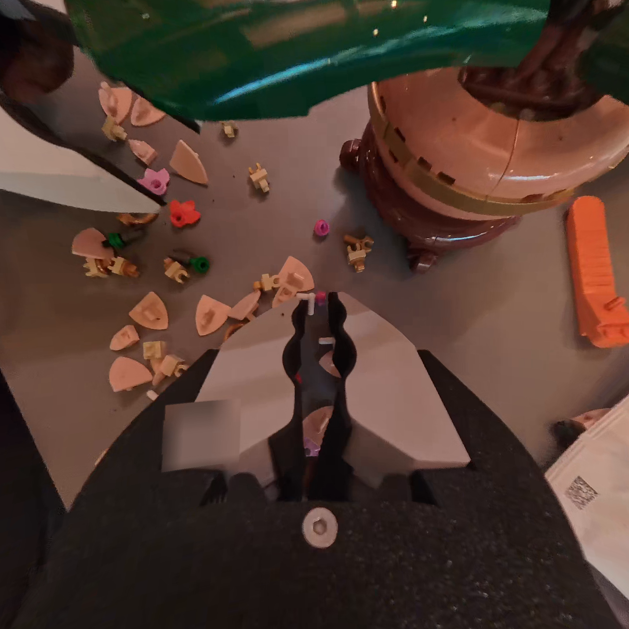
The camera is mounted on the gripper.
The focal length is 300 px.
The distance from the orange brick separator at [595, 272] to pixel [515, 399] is 7.1 centimeters.
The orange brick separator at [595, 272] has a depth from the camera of 13.8 centimeters.
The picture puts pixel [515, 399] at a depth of 13.9 centimeters.
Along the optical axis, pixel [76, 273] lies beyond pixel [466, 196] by 6.6 centimeters.
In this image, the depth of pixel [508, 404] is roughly 13.9 centimeters.
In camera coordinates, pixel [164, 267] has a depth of 15.1 centimeters.
